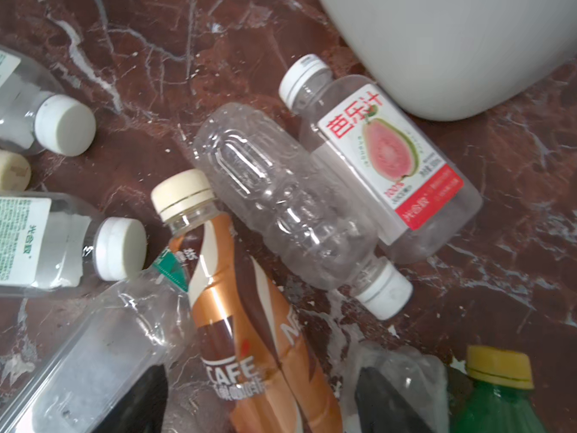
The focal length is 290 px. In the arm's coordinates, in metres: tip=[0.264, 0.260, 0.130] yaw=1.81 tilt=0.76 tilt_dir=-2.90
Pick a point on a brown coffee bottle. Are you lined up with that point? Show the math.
Brown coffee bottle: pixel (248, 333)
Where the gripper would land if it went straight down: (255, 355)
Offset right in the picture ~ -0.004 m
Offset up in the picture ~ 0.010 m
Picture right, in the arm's axes = (cos(yaw), sin(yaw)) = (cos(1.81), sin(1.81)) = (-0.237, 0.972)
Picture up, in the arm's axes = (-sin(yaw), cos(yaw)) = (-0.972, -0.237)
Move = offset right * picture right + offset up * picture up = -0.004 * (-0.237, 0.972) + 0.010 * (-0.972, -0.237) = (-0.009, -0.006) m
New position = tip + move = (0.264, 0.260) + (-0.009, -0.006) = (0.255, 0.254) m
Length of the move = sqrt((-0.009)**2 + (-0.006)**2) = 0.011 m
Lined up (within 0.02 m)? 0.011 < 0.02, so yes
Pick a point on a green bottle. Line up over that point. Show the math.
Green bottle: pixel (503, 414)
Where the gripper would land if it went straight down: (255, 355)
Offset right in the picture ~ 0.139 m
Offset up in the picture ~ -0.034 m
Picture right, in the arm's axes = (cos(yaw), sin(yaw)) = (cos(1.81), sin(1.81)) = (-0.237, 0.972)
Picture up, in the arm's axes = (-sin(yaw), cos(yaw)) = (-0.972, -0.237)
Move = offset right * picture right + offset up * picture up = 0.139 * (-0.237, 0.972) + (-0.034) * (-0.972, -0.237) = (0.000, 0.143) m
New position = tip + move = (0.264, 0.260) + (0.000, 0.143) = (0.264, 0.403) m
Length of the move = sqrt(0.000**2 + 0.143**2) = 0.143 m
Already lined up (within 0.02 m)? 0.143 >= 0.02, so no
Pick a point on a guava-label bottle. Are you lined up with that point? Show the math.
Guava-label bottle: pixel (383, 155)
Where the gripper would land if it went straight down: (255, 355)
Offset right in the picture ~ 0.086 m
Offset up in the picture ~ 0.111 m
Picture right, in the arm's axes = (cos(yaw), sin(yaw)) = (cos(1.81), sin(1.81)) = (-0.237, 0.972)
Picture up, in the arm's axes = (-sin(yaw), cos(yaw)) = (-0.972, -0.237)
Move = offset right * picture right + offset up * picture up = 0.086 * (-0.237, 0.972) + 0.111 * (-0.972, -0.237) = (-0.128, 0.057) m
New position = tip + move = (0.264, 0.260) + (-0.128, 0.057) = (0.136, 0.317) m
Length of the move = sqrt((-0.128)**2 + 0.057**2) = 0.140 m
Lined up (within 0.02 m)? 0.140 >= 0.02, so no
